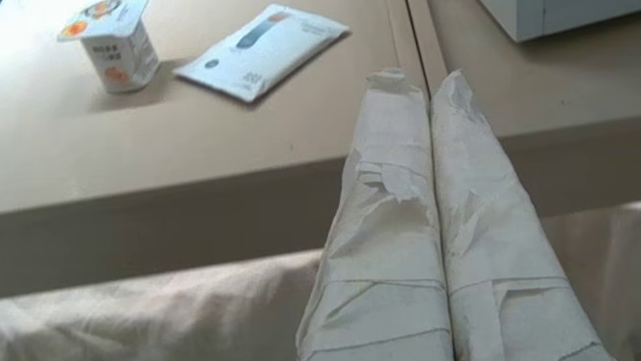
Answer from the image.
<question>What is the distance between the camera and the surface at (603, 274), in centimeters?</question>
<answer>71.1 cm.</answer>
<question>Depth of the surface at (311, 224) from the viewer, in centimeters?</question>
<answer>About 47.3 cm.</answer>
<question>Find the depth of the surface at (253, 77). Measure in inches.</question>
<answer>It's roughly 19.7 in from the lens.</answer>
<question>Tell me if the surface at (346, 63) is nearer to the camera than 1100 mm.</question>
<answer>Yes.</answer>
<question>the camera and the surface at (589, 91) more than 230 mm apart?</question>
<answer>Yes.</answer>
